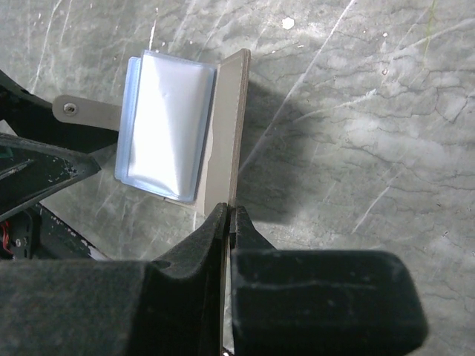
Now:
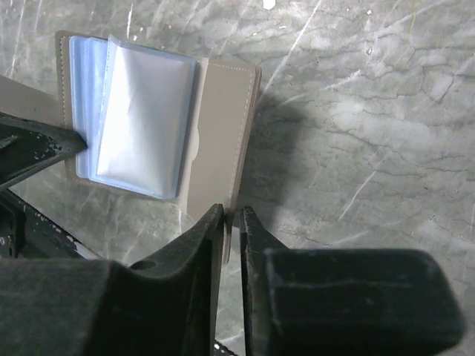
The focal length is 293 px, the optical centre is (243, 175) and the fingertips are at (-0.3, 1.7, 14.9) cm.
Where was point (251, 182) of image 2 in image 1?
[265, 194]
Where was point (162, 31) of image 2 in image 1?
[183, 46]
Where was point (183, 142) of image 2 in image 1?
[202, 145]
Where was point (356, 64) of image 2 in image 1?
[372, 84]
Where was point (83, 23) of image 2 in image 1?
[107, 36]
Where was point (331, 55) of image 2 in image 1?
[347, 74]
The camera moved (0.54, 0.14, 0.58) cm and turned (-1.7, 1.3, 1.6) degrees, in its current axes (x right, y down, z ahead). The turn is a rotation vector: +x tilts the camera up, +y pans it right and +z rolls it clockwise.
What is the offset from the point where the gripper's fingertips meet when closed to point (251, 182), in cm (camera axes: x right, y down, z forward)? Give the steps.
In image 1: (265, 194)
Lens distortion: small
Without the rotation = (265, 194) rotated by (1.7, -1.3, -1.6) degrees = (259, 185)
Disparity in x = 259 − 251 = 8 px, too small to triangulate
Depth by eye ≈ 18.1 cm
Right of the camera = (x − centre x) × depth ÷ focal length = (251 − 243) × 18.1 ÷ 293 = 0.5 cm
Down from the camera = (y − centre y) × depth ÷ focal length = (182 − 175) × 18.1 ÷ 293 = 0.4 cm
Offset = (right, down, depth) − fingertips = (0.5, 0.4, 18.1) − (-0.3, 1.7, 14.9) = (0.8, -1.3, 3.2) cm
Between the fingers? no
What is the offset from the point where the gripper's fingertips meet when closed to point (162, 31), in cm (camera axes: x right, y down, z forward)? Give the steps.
In image 1: (183, 46)
Lens distortion: small
Without the rotation = (183, 46) rotated by (1.7, -1.3, -1.6) degrees = (171, 37)
Disparity in x = 171 − 162 = 9 px, too small to triangulate
Depth by eye ≈ 20.5 cm
Right of the camera = (x − centre x) × depth ÷ focal length = (162 − 243) × 20.5 ÷ 293 = -5.7 cm
Down from the camera = (y − centre y) × depth ÷ focal length = (31 − 175) × 20.5 ÷ 293 = -10.1 cm
Offset = (right, down, depth) − fingertips = (-5.7, -10.1, 20.5) − (-0.3, 1.7, 14.9) = (-5.4, -11.8, 5.6) cm
Between the fingers? no
